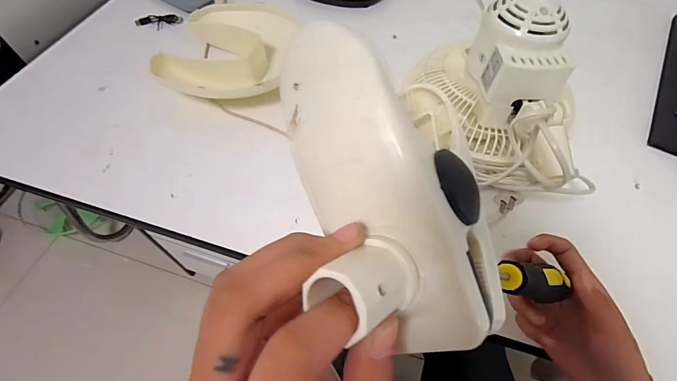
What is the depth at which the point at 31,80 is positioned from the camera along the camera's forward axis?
484 millimetres

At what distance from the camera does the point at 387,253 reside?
0.118 m

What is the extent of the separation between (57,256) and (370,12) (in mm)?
1230

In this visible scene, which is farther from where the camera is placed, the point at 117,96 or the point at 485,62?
the point at 117,96

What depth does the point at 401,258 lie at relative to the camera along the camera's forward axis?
0.117 meters

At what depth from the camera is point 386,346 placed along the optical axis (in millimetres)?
111

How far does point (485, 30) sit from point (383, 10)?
288mm

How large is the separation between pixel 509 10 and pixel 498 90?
0.076 meters

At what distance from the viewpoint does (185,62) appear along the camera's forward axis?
0.468m

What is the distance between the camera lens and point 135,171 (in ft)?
1.434

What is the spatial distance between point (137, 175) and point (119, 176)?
0.069ft

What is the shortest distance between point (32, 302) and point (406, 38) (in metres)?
1.342

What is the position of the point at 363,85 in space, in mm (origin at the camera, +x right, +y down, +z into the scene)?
(9, -39, 128)

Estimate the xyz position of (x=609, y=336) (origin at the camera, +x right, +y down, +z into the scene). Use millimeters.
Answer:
(193, 104, 241)

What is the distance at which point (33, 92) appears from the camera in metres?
0.468

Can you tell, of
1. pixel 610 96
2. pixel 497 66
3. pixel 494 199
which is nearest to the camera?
pixel 497 66

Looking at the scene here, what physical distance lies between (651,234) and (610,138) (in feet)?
0.430

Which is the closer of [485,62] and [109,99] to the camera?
[485,62]

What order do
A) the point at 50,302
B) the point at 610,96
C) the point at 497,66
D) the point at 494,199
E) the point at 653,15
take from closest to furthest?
the point at 497,66 < the point at 494,199 < the point at 610,96 < the point at 653,15 < the point at 50,302

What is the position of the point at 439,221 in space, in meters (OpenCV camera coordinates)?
(0.037, 0.012, 0.124)

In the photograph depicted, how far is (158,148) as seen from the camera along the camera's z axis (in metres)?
0.460

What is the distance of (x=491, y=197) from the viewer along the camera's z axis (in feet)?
1.258

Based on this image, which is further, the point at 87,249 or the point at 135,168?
the point at 87,249
